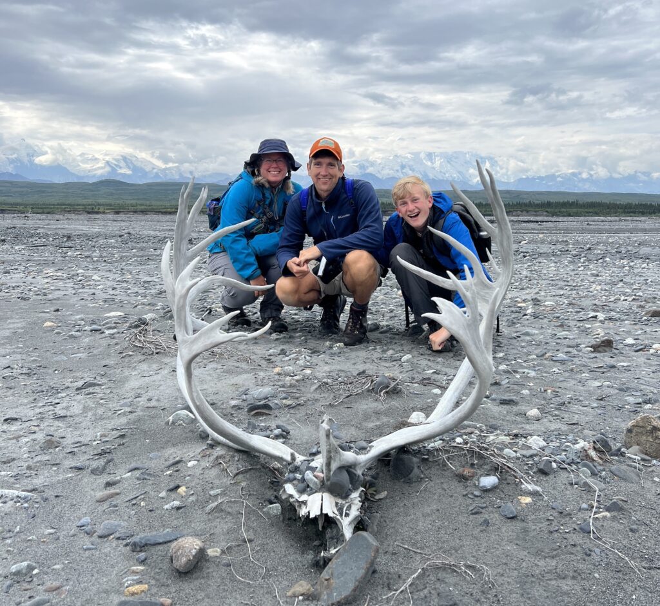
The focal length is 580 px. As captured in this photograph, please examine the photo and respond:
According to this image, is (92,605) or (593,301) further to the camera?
(593,301)

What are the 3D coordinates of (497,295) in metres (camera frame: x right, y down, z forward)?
(1.09, -0.05, 3.77)

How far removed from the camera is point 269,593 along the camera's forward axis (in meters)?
2.79

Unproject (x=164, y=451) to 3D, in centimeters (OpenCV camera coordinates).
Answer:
(-114, 102, 400)

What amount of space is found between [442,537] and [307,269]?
3590mm

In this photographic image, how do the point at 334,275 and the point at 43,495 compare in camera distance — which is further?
the point at 334,275

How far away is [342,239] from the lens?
6113mm

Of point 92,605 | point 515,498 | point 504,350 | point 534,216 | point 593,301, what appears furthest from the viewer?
point 534,216

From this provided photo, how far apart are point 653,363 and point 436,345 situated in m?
2.05

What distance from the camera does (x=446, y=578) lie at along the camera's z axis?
281 cm

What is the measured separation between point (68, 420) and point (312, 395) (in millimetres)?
1942

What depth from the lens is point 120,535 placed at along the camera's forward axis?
3.14 meters

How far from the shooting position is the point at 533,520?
3.15 m

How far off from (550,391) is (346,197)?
284 cm

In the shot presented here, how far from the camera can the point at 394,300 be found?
9.59 meters

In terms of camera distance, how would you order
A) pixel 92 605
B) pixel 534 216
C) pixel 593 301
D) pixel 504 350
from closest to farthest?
1. pixel 92 605
2. pixel 504 350
3. pixel 593 301
4. pixel 534 216

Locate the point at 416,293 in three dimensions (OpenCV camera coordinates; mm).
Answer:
(909, -95, 6109)

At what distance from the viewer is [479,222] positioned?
436 centimetres

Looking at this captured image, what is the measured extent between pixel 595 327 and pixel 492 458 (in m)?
4.18

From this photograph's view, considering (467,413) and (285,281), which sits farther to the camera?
(285,281)

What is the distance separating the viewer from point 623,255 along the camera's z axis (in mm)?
15453

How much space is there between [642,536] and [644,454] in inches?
34.0

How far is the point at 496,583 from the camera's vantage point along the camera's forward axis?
2770 mm
